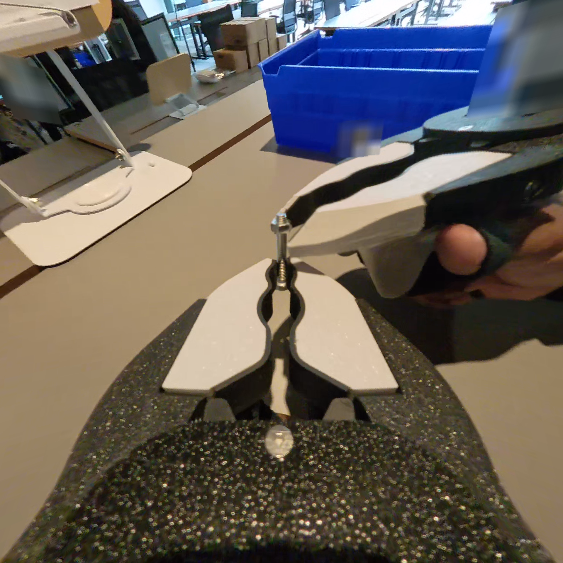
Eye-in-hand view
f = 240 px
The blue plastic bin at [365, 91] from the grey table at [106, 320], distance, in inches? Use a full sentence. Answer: A straight line from the blue plastic bin at [365, 91] to the grey table at [106, 320] would be 14.6 in long.
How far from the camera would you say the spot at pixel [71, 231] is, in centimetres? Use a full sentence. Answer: From where the picture was taken, the spot at pixel [71, 231] is about 29.5 cm away.
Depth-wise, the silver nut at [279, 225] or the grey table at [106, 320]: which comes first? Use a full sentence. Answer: Looking at the silver nut at [279, 225] and the grey table at [106, 320], the camera sits closer to the silver nut.
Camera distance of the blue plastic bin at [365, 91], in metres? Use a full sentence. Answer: The estimated depth of the blue plastic bin at [365, 91] from the camera is 0.277 m.
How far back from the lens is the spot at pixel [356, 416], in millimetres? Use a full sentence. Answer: The spot at pixel [356, 416] has a depth from the camera of 61 mm.
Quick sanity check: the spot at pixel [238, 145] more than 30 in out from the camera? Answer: No.
